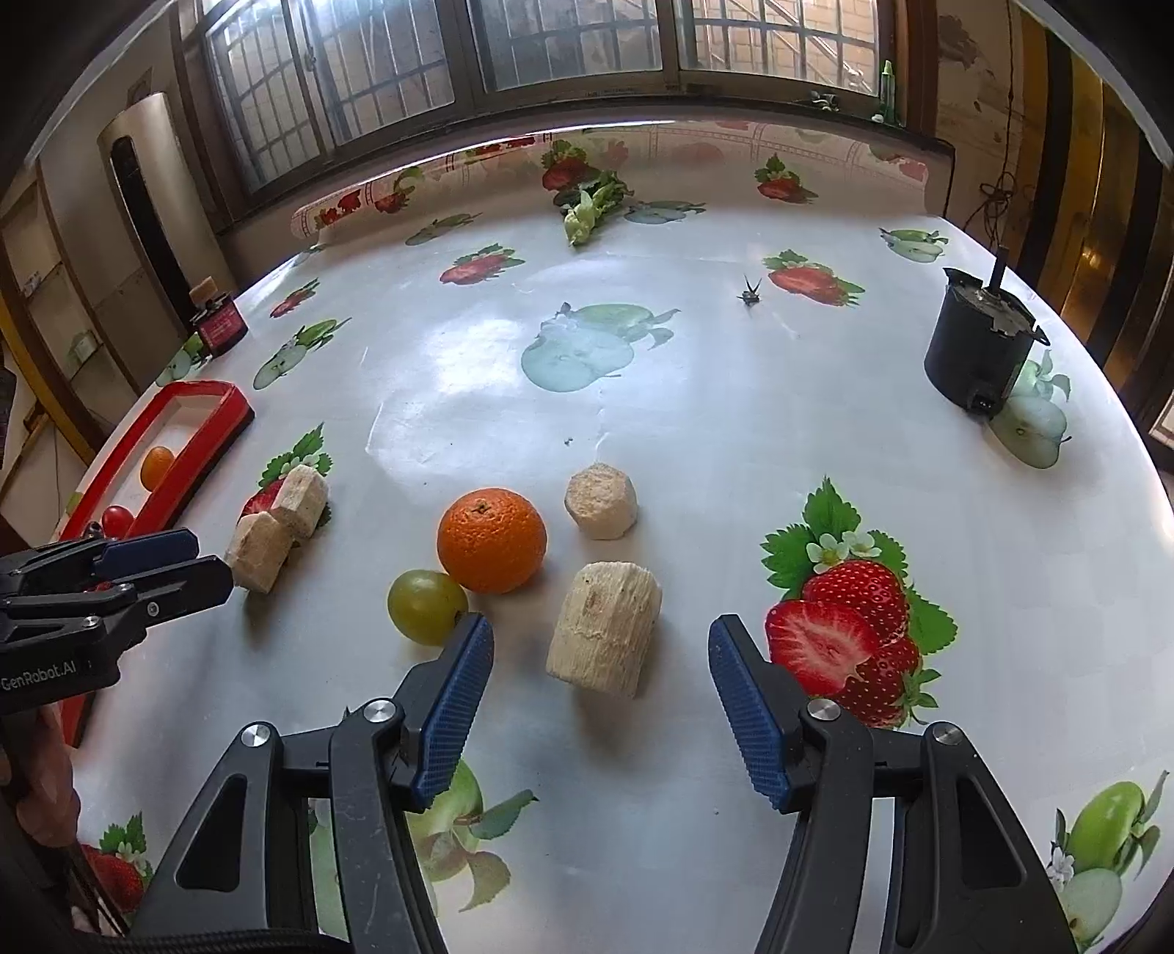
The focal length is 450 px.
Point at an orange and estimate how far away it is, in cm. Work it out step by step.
Position in the image: (491, 538)
Edge pixels: (453, 578), (529, 502)
Span in the image = sqrt((529 - 453)^2 + (578 - 502)^2) = 107 px
Actual span: about 3.5 cm
Depth = focal length * actual span / span in the image = 450 * 3.5 / 107 = 14.7 cm
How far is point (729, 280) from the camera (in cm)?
27.3
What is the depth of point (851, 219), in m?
0.361
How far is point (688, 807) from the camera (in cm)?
10.5
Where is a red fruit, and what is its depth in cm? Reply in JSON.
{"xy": [821, 641], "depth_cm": 12.9}
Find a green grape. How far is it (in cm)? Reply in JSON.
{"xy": [425, 601], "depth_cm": 13.2}
